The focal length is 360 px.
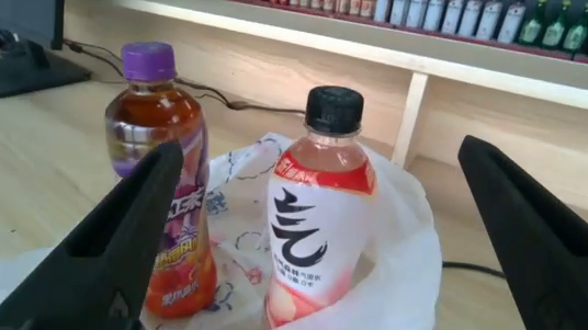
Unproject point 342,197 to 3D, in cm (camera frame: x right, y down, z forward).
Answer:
(2.5, 1.7, 18.7)

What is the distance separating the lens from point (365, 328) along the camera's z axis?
8.91 inches

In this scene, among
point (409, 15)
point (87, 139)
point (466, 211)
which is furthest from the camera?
point (409, 15)

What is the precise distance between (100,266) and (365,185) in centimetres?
14.6

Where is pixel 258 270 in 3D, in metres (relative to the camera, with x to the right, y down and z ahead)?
(-0.034, 0.100, 0.338)

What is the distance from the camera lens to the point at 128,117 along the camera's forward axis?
21.3 cm

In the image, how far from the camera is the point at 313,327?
213 mm

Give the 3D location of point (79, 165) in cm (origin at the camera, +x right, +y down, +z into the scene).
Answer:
(-29.3, 0.0, 48.9)

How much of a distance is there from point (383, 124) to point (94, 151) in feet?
1.432

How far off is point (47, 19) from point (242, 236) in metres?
0.518

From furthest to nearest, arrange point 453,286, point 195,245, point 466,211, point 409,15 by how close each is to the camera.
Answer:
point 409,15, point 466,211, point 453,286, point 195,245

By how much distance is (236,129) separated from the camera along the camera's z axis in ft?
2.021

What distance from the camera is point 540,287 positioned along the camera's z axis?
0.082 metres

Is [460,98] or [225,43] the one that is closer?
[460,98]

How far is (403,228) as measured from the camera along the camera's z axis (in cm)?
27.7

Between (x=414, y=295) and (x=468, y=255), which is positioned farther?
(x=468, y=255)

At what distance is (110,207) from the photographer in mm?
89

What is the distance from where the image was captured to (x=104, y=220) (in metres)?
0.086

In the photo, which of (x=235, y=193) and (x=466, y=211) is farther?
(x=466, y=211)

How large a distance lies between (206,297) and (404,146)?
316 millimetres

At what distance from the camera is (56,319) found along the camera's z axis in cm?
6.1

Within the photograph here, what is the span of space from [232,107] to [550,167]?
52.2 centimetres

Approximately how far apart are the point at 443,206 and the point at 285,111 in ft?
1.079
